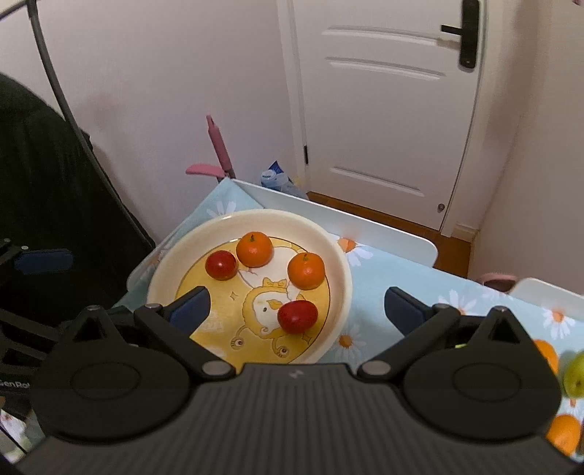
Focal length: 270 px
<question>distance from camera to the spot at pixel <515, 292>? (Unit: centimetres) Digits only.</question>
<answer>21.9</answer>
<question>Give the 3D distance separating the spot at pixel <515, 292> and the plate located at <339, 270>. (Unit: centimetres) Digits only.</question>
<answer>20.4</answer>
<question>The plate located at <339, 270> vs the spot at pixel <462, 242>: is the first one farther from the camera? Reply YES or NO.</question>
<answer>NO</answer>
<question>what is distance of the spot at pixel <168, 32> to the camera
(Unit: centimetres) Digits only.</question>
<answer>56.8</answer>
